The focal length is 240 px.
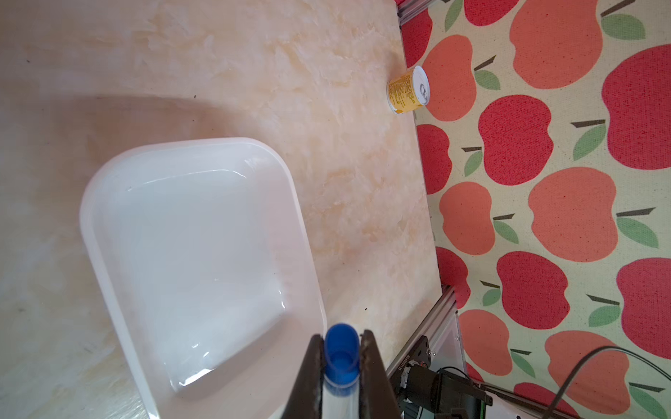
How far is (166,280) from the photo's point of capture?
227 mm

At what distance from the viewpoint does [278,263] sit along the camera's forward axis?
1.005 feet

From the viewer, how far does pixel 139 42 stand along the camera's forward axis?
22.5 centimetres

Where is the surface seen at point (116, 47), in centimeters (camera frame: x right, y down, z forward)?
(-19.6, -13.6, 21.3)

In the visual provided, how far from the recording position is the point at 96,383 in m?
0.193

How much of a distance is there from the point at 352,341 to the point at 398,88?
1.703 ft

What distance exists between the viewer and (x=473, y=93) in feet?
1.911

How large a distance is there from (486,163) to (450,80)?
0.217 m

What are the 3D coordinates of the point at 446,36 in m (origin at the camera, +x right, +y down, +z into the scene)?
(0.274, -0.401, 0.594)

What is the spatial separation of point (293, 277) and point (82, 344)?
0.597 ft

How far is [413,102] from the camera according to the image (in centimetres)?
50.3

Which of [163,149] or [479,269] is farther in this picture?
[479,269]

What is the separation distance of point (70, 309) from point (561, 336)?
85.3 centimetres

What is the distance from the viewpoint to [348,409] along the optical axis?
6.4 cm

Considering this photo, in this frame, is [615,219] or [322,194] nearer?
[322,194]

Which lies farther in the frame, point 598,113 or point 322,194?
point 598,113

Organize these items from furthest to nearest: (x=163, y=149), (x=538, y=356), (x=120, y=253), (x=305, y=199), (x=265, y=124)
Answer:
(x=538, y=356) → (x=305, y=199) → (x=265, y=124) → (x=120, y=253) → (x=163, y=149)

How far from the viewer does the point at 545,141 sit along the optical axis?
51.4 cm

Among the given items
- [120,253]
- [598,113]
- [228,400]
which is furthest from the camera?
[598,113]

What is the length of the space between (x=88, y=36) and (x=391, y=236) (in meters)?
0.482

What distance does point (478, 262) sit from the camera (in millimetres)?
658

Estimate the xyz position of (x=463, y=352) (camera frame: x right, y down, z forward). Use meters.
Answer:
(0.390, 0.409, 0.744)

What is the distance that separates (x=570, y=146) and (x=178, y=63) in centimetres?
68.1
